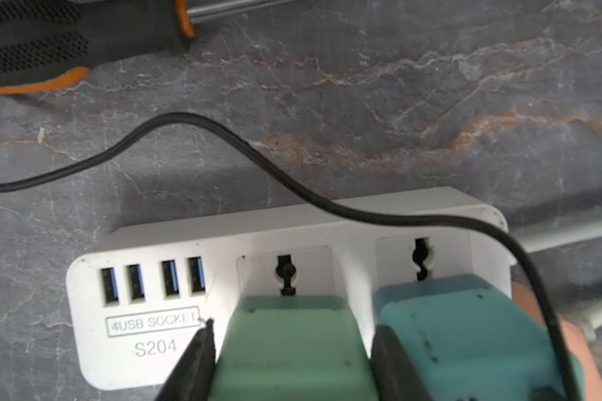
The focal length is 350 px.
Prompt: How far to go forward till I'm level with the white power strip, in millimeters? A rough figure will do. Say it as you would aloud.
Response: Thirty-two millimetres

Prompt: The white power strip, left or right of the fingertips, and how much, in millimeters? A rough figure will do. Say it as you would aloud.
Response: Left: forty-five millimetres

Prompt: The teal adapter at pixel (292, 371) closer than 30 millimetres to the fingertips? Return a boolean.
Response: True

